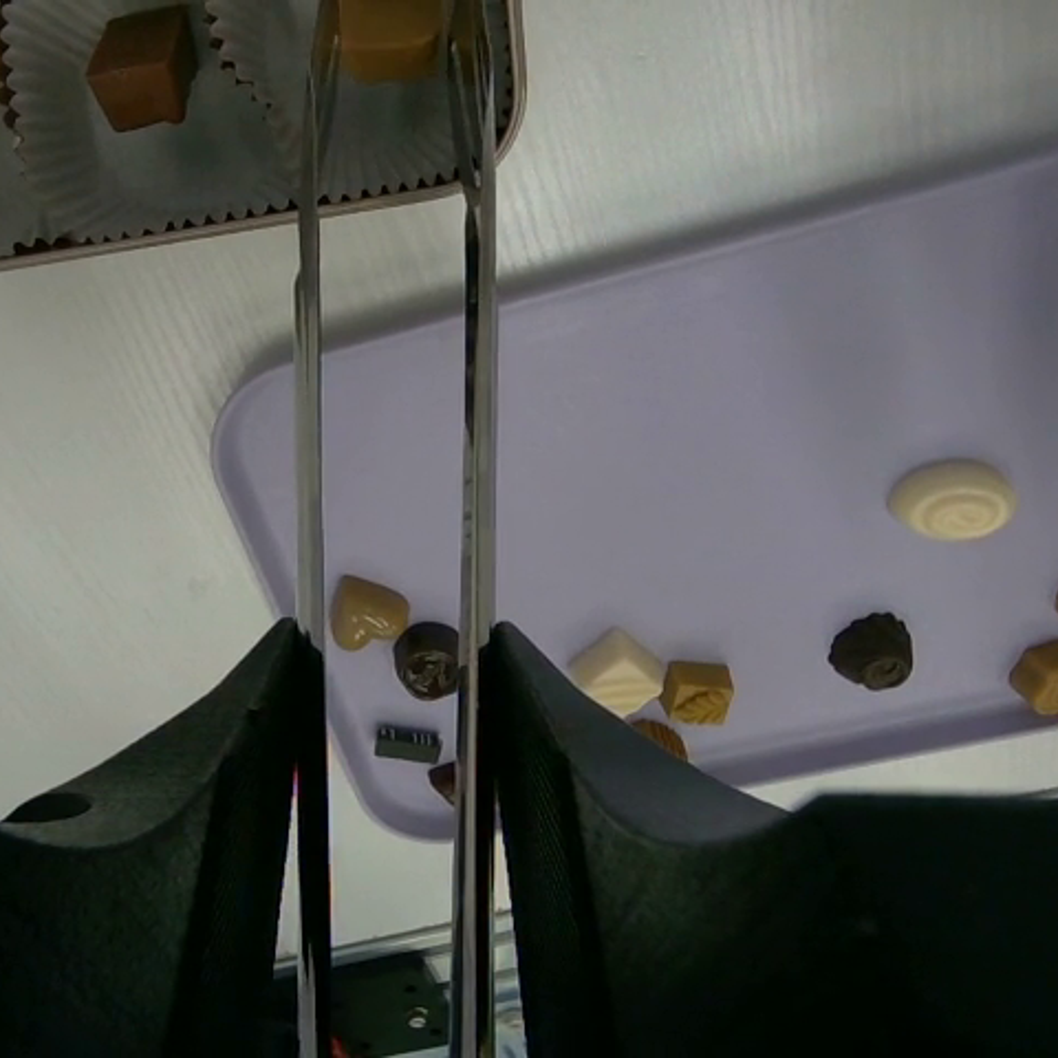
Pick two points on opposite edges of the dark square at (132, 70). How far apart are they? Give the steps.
Real size ≈ 2.7 cm
Edges: (89, 77), (194, 62)
Size in the image = √((194 − 89)² + (77 − 62)²) = 106 px
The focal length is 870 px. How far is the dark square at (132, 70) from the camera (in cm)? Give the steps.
Distance from the camera = focal length × real size ÷ size in the image = 870 × 2.7 ÷ 106 = 22.2 cm
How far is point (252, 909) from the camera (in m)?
0.089
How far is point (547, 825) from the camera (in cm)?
8.3
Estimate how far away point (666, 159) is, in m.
0.243
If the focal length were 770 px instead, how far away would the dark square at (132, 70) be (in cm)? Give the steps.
Distance from the camera = focal length × real size ÷ size in the image = 770 × 2.7 ÷ 106 = 19.6 cm
